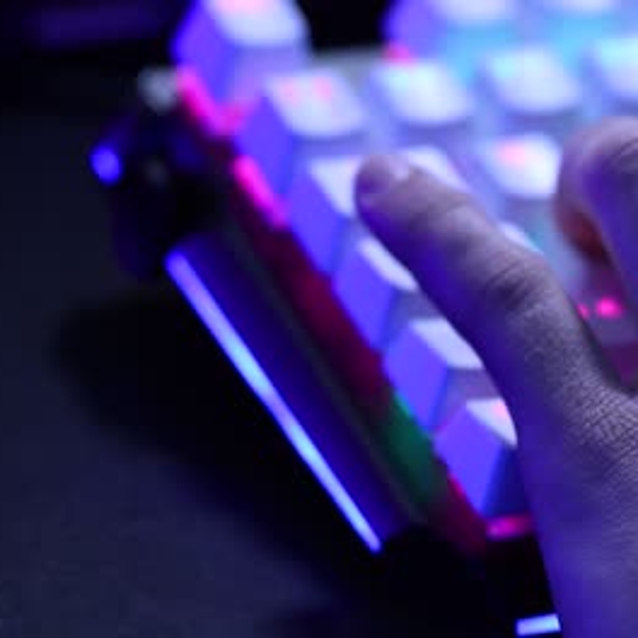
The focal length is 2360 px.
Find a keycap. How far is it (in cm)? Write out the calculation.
Position in the image: (337, 204)
Opposite edges: (293, 230), (441, 151)
Apparent size = √((441 - 293)² + (230 - 151)²) = 168 px
Physical size ≈ 2.5 cm
Depth = focal length × physical size / apparent size = 2360 × 2.5 / 168 = 35.1 cm
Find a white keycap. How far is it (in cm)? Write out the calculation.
Position in the image: (303, 124)
Opposite edges: (250, 155), (354, 93)
Apparent size = √((354 - 250)² + (155 - 93)²) = 121 px
Physical size ≈ 1.8 cm
Depth = focal length × physical size / apparent size = 2360 × 1.8 / 121 = 35.1 cm
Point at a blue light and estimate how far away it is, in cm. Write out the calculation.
Position in the image: (264, 390)
Opposite edges: (170, 254), (378, 549)
Apparent size = √((378 - 170)² + (549 - 254)²) = 361 px
Physical size ≈ 5.4 cm
Depth = focal length × physical size / apparent size = 2360 × 5.4 / 361 = 35.3 cm
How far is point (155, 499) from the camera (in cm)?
33.9
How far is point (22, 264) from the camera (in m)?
0.380
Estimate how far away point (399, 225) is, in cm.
33.4
